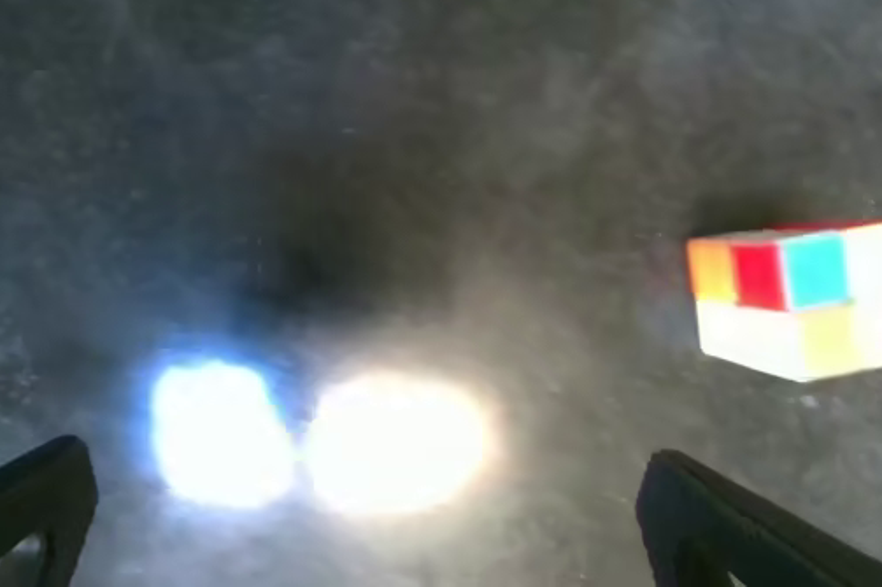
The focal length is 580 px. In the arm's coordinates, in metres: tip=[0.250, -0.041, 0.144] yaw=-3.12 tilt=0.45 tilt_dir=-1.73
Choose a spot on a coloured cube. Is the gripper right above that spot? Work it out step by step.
Coloured cube: at (807, 298)
Where the gripper would land: (342, 334)
Error right in the image ≈ 0.161 m
Error up in the image ≈ 0.022 m
Image right, in the arm's axes = (cos(yaw), sin(yaw)) = (cos(-3.12), sin(-3.12)) = (-1.000, -0.022)
Image up, in the arm's axes = (-sin(yaw), cos(yaw)) = (0.022, -1.000)
Move = error right × image right + error up × image up = 0.161 × (-1.000, -0.022) + 0.022 × (0.022, -1.000) = (-0.161, -0.026) m
Target = tip + move = (0.250, -0.041) + (-0.161, -0.026) = (0.089, -0.067) m
Length of the move = √((-0.161)² + (-0.026)²) = 0.163 m
Lined up (within 0.02 m)? 0.163 ≥ 0.02, so no
